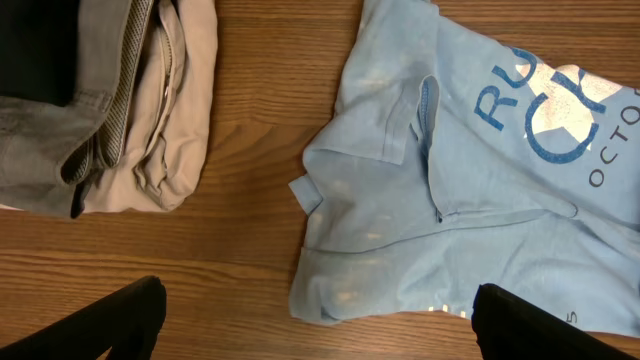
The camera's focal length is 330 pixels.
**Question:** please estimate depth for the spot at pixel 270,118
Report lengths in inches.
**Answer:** Its depth is about 10.9 in.

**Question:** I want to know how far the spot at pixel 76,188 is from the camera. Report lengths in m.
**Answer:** About 0.213 m from the camera.

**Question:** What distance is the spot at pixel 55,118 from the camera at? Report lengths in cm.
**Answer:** The depth is 19.0 cm.

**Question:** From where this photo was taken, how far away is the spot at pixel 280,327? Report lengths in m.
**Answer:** Estimated at 0.288 m.

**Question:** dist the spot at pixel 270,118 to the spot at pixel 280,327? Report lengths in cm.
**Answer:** It comes to 18.4 cm.

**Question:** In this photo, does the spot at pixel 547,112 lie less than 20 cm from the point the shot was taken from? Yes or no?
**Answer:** No

